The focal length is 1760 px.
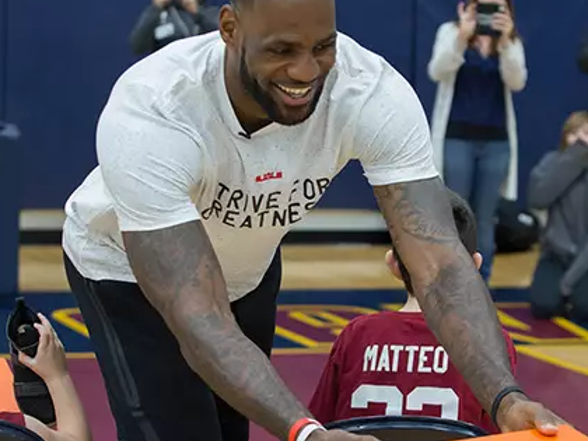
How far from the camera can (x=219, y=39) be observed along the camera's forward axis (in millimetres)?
3489

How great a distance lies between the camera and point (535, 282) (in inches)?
394

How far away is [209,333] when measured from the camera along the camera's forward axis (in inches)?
125

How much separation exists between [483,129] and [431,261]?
702 centimetres

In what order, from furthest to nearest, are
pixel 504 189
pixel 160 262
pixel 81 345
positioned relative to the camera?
pixel 504 189 > pixel 81 345 > pixel 160 262

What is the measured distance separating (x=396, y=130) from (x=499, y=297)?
749 centimetres

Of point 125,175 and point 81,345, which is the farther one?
point 81,345

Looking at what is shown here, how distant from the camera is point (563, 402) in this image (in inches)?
305

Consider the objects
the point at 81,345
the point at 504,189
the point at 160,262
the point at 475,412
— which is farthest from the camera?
the point at 504,189

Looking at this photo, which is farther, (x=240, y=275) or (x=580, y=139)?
(x=580, y=139)

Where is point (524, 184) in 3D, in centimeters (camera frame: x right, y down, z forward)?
(178, -28, 1352)

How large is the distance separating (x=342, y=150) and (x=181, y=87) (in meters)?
0.38

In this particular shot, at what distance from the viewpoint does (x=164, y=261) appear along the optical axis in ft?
10.5

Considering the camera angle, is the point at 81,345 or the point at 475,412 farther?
the point at 81,345

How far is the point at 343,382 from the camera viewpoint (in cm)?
408

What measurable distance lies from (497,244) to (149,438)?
31.4ft

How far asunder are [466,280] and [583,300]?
6600 millimetres

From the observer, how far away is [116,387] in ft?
11.7

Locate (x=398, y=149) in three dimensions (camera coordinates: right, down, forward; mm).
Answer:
(208, -143, 3516)

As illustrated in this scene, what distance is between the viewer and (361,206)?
44.2ft

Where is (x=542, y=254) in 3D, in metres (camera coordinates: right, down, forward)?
(1.42, 0.19, 9.99)

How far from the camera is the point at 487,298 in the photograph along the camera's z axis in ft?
11.2

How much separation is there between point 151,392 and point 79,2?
967 centimetres
